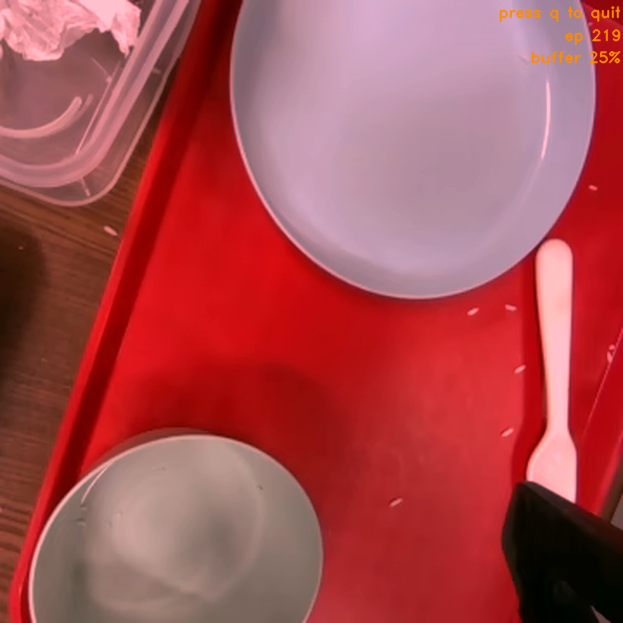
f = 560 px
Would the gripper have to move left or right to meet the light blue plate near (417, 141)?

Right.

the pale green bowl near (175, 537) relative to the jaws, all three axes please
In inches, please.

1.1 in left, then 5.7 in down, then 4.9 in forward.

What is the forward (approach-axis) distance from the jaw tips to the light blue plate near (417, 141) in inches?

8.5 in.

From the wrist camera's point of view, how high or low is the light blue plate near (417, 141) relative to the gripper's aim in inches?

1.1 in up.

